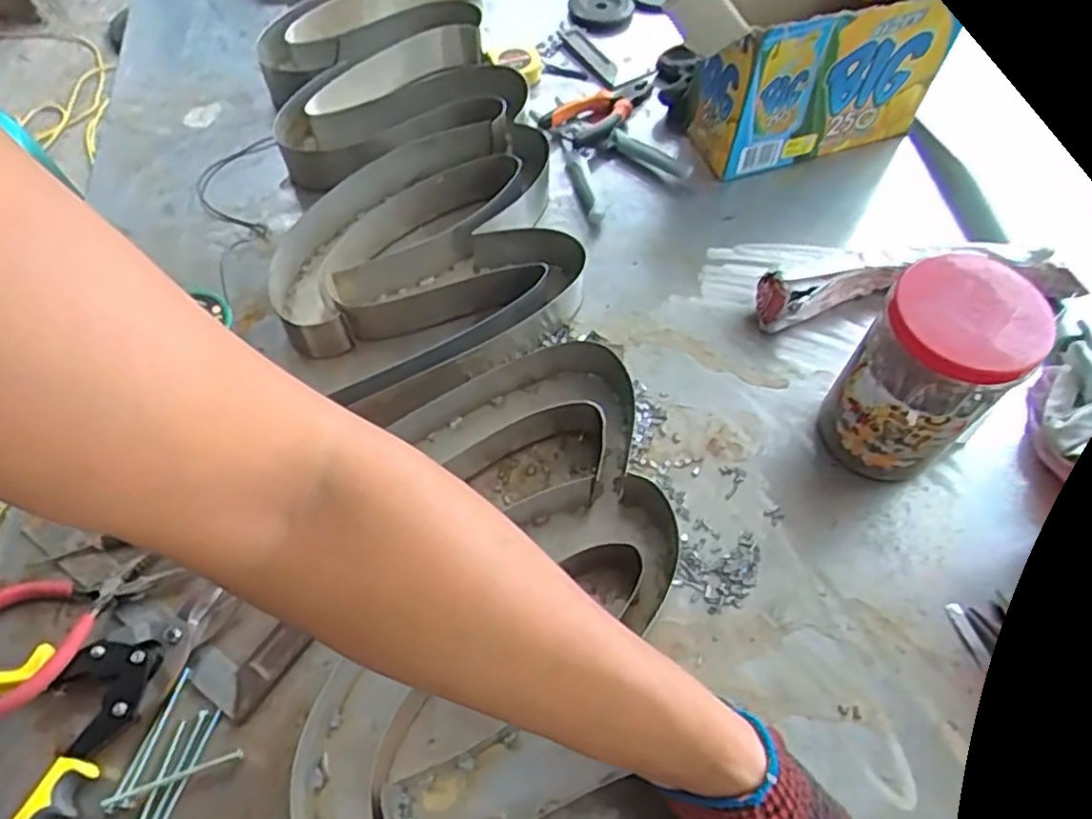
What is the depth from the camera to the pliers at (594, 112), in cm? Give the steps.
Edges: (538, 125), (651, 88)
Actual span across the line of sight ≈ 13.7 cm
Span in the image = √((651 − 538)² + (125 − 88)²) = 119 px
Focal length ≈ 720 px
Distance from the camera = focal length × actual span ÷ span in the image = 720 × 13.7 ÷ 119 = 82.9 cm
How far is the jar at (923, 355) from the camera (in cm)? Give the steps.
Edges: (832, 455), (1016, 271)
Actual span across the line of sight ≈ 19.9 cm
Span in the image = √((1016 − 832)² + (455 − 271)²) = 260 px
Distance from the camera = focal length × actual span ÷ span in the image = 720 × 19.9 ÷ 260 = 55.1 cm
